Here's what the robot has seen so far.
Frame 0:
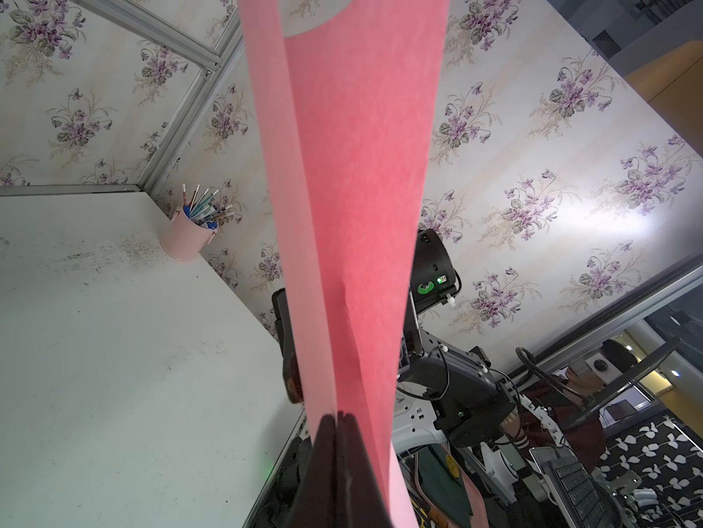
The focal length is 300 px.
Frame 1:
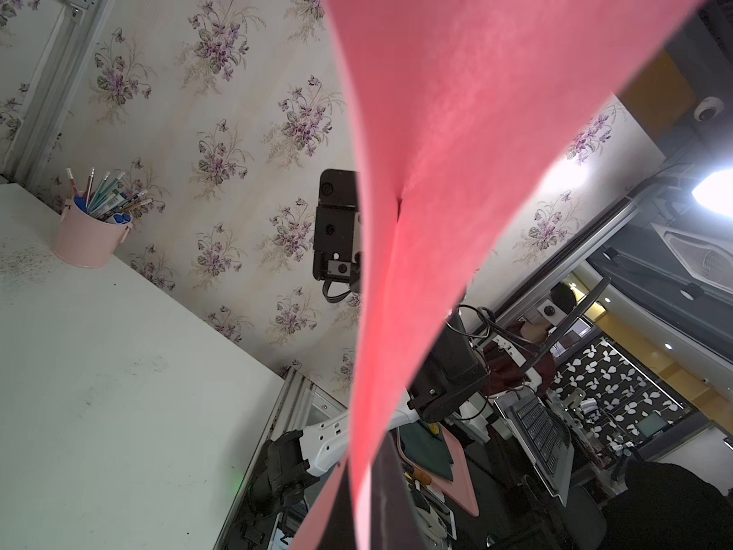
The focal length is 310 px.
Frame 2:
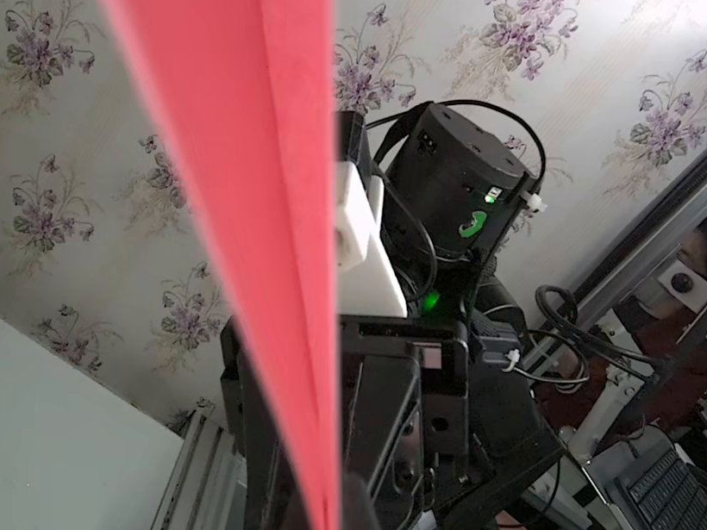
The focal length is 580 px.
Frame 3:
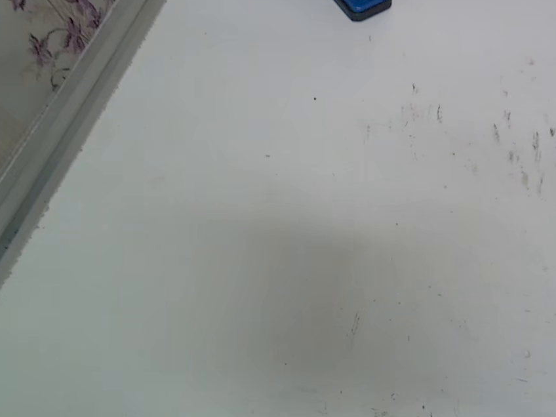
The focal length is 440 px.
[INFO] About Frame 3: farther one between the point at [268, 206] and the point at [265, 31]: The point at [265, 31]
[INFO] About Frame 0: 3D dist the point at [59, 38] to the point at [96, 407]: 57 cm
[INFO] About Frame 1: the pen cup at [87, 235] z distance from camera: 61 cm
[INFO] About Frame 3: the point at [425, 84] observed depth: 28 cm
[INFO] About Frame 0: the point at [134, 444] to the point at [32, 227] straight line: 42 cm
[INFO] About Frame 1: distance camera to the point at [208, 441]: 57 cm
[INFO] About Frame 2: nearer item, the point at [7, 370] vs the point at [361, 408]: The point at [361, 408]
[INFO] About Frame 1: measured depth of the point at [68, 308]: 57 cm
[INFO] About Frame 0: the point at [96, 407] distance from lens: 44 cm
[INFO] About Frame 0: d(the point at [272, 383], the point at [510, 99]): 81 cm
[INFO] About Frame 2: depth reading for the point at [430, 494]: 26 cm
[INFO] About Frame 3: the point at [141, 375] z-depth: 23 cm
